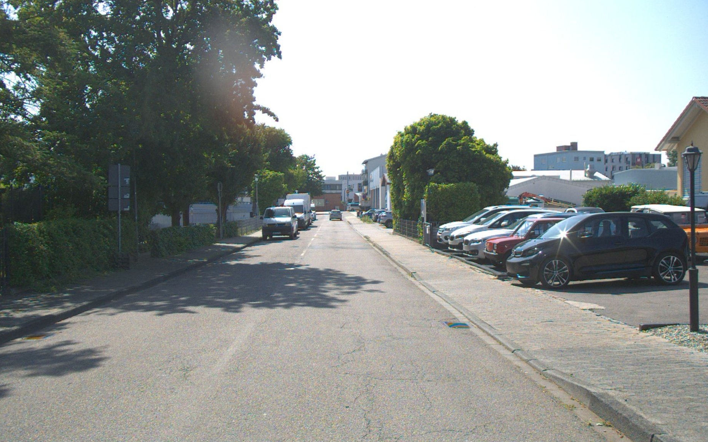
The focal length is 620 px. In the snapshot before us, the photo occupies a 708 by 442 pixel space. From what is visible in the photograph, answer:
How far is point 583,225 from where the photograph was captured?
13.6 meters

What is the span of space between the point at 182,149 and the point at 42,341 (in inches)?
553

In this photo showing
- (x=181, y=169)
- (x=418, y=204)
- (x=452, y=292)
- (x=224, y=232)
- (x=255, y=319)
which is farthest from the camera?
(x=224, y=232)

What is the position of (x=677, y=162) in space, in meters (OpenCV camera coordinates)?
(18.50, -3.20, 35.17)

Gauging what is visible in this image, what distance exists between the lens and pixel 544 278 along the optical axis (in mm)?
13273

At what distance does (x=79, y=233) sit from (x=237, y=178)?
71.2ft

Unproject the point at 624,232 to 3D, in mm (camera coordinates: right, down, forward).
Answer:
(5982, 248, 13605)

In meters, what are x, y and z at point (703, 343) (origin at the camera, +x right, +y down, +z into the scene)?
(4.12, 1.38, 7.25)

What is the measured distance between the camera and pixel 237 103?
2190 cm

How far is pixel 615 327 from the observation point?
852cm

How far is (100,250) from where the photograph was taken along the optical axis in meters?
17.5

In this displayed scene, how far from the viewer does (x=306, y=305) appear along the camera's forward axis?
10843mm

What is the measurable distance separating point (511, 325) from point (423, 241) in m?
20.1

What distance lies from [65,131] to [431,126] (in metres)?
17.9

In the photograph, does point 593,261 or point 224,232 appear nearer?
point 593,261

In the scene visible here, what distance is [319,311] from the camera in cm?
1029

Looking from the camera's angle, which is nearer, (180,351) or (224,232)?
(180,351)

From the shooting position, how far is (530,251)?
1362 centimetres

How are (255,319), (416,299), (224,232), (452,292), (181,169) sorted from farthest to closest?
(224,232) > (181,169) > (452,292) > (416,299) > (255,319)

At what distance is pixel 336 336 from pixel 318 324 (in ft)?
2.83

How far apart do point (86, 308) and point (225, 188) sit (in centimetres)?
2699

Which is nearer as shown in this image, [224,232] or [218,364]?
[218,364]

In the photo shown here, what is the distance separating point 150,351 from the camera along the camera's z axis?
7349mm
